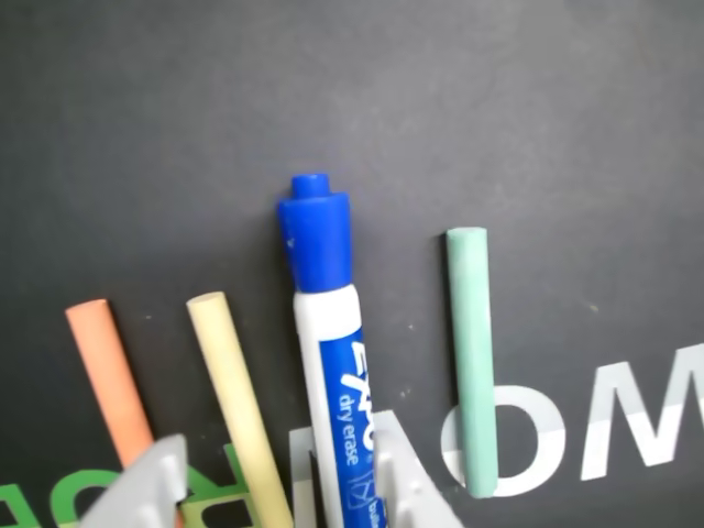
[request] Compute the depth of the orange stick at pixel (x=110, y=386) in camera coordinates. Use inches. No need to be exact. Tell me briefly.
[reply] 4 in.
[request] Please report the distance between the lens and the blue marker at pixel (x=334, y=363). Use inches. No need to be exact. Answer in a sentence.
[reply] It's about 4 in away.
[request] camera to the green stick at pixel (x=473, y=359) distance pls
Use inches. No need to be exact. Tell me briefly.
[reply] 4 in from the camera.
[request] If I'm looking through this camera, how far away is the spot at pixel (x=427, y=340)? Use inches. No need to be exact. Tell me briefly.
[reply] Depth: 4 in.
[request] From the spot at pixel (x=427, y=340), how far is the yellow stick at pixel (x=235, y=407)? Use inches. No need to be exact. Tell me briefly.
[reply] Roughly 2 in.
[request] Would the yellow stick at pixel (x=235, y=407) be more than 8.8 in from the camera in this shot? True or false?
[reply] False
